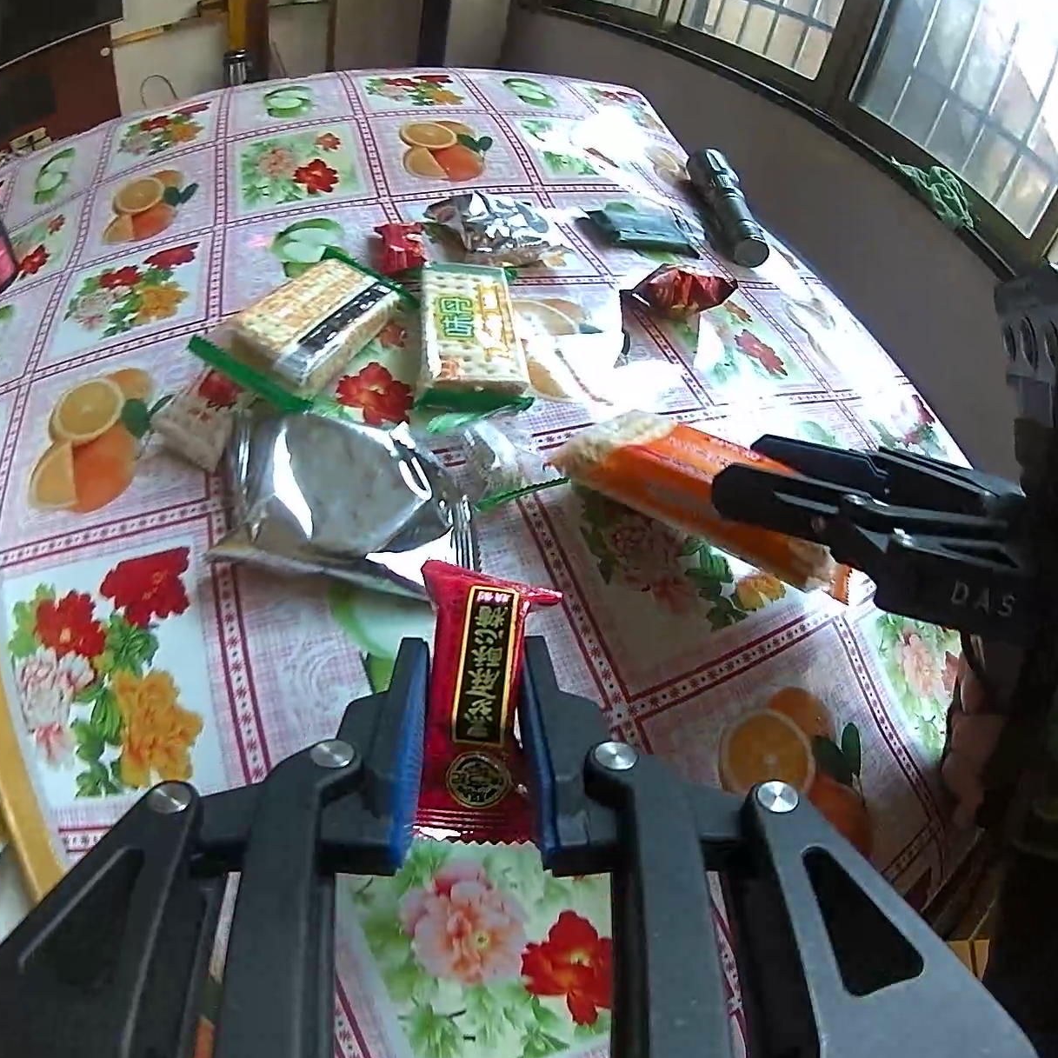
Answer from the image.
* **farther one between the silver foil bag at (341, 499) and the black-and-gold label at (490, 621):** the silver foil bag
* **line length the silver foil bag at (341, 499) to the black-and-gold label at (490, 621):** 91 mm
